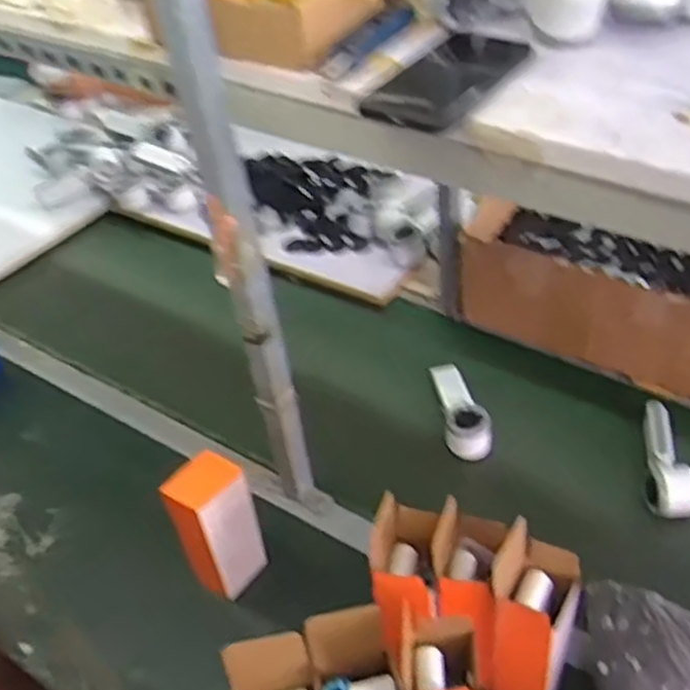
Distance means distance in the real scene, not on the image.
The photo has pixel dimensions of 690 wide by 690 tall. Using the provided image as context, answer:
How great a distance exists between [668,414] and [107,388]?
34.15 inches

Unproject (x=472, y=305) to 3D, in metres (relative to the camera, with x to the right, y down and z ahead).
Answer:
(0.224, -0.069, 1.282)

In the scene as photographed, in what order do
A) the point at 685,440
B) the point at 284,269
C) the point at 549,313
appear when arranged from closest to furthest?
the point at 685,440, the point at 549,313, the point at 284,269

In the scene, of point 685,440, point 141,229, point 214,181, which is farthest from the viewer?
point 141,229

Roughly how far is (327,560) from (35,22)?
2.331 ft

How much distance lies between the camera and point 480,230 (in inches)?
49.17

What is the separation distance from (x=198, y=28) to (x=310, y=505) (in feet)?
2.036

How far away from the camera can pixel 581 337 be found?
1179 millimetres

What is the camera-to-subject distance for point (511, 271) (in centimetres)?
118.3

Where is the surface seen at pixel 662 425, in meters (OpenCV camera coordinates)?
(0.465, 0.117, 1.054)

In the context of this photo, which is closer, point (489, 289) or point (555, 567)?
point (555, 567)

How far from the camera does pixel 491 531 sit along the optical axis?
733 mm

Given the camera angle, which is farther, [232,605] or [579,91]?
[232,605]

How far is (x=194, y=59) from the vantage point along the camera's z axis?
25.17 inches

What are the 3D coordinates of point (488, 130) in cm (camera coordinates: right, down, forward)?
(10.4, -15.5, 52.6)

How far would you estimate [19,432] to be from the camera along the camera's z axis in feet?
3.902

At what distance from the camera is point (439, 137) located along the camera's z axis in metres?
0.558

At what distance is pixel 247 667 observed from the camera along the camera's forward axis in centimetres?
64.2

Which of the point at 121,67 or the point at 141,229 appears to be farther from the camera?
the point at 141,229

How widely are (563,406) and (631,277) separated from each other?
0.250 m

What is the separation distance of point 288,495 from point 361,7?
642 millimetres

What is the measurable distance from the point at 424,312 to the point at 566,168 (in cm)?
87.2

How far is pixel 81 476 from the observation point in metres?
1.113
